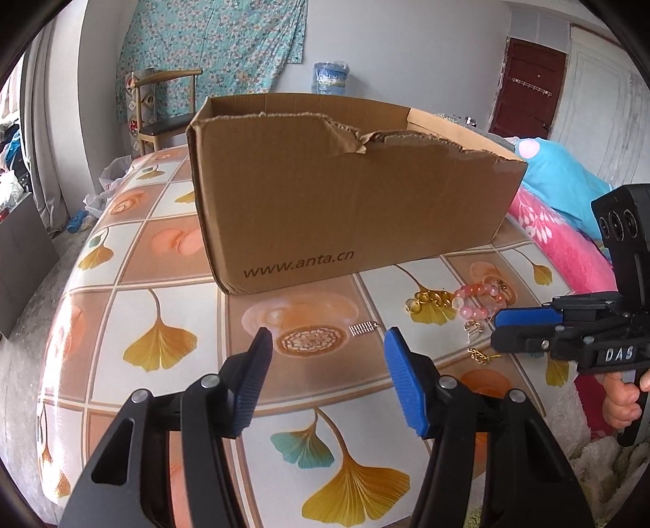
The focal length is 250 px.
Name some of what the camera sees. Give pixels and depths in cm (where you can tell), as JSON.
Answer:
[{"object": "open cardboard box", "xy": [345, 195], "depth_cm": 13.9}, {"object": "wooden chair", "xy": [163, 114], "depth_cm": 123.4}, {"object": "table", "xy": [163, 284], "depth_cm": 16.3}, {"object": "blue bucket", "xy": [331, 77], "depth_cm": 133.1}, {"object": "small silver comb clip", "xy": [362, 328], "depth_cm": 16.0}, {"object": "gold chain", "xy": [482, 356]}]

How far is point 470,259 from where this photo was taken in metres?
0.234

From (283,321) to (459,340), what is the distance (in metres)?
0.126

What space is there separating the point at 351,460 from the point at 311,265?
0.125m

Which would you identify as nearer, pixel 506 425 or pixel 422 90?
pixel 506 425

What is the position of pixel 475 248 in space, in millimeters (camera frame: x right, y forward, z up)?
(174, 251, 29)

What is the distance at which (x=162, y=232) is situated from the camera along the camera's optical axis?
0.683ft

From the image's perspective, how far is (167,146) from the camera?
137.5 centimetres

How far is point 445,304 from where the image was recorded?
182 mm

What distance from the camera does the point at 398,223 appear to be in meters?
0.173

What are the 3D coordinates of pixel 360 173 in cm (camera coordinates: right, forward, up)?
(2.0, 13.0, 5.6)

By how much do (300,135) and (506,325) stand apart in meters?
0.169

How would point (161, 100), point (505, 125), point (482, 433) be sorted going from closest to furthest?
point (482, 433) → point (161, 100) → point (505, 125)

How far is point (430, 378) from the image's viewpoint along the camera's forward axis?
81mm

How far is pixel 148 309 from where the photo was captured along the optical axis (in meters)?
0.145

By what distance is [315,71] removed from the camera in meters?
1.340

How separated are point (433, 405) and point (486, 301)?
6.44 inches
